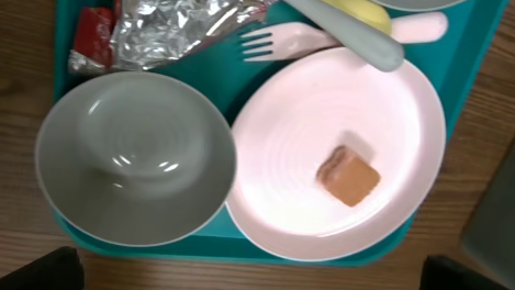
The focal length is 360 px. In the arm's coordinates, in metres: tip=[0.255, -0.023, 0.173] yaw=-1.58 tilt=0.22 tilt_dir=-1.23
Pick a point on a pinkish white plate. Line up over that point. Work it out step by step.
Pinkish white plate: at (333, 102)
Going straight down, the gripper lands at: (203, 105)
Gap right in the image ≈ 0.102 m
Gap up in the image ≈ -0.009 m
Image right, in the arm's axes = (cos(yaw), sin(yaw)) = (cos(-1.58), sin(-1.58)) = (-0.009, -1.000)
Image up, in the arm's axes = (-sin(yaw), cos(yaw)) = (1.000, -0.009)
Move = gap right * image right + gap up * image up = 0.102 * (-0.009, -1.000) + (-0.009) * (1.000, -0.009) = (-0.010, -0.102) m
Target = tip + move = (0.255, -0.023) + (-0.010, -0.102) = (0.245, -0.125) m
Distance to move = sqrt((-0.010)^2 + (-0.102)^2) = 0.102 m
Lined up to begin with (within 0.02 m)? 0.102 >= 0.02, so no
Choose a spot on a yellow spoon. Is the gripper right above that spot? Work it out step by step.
Yellow spoon: at (353, 3)
Going straight down, the gripper lands at: (203, 105)
Gap right in the image ≈ 0.101 m
Gap up in the image ≈ 0.064 m
Image right, in the arm's axes = (cos(yaw), sin(yaw)) = (cos(-1.58), sin(-1.58)) = (-0.009, -1.000)
Image up, in the arm's axes = (-sin(yaw), cos(yaw)) = (1.000, -0.009)
Move = gap right * image right + gap up * image up = 0.101 * (-0.009, -1.000) + 0.064 * (1.000, -0.009) = (0.063, -0.102) m
Target = tip + move = (0.255, -0.023) + (0.063, -0.102) = (0.318, -0.125) m
Distance to move = sqrt(0.063^2 + (-0.102)^2) = 0.120 m
Lined up (within 0.02 m)? 0.120 >= 0.02, so no
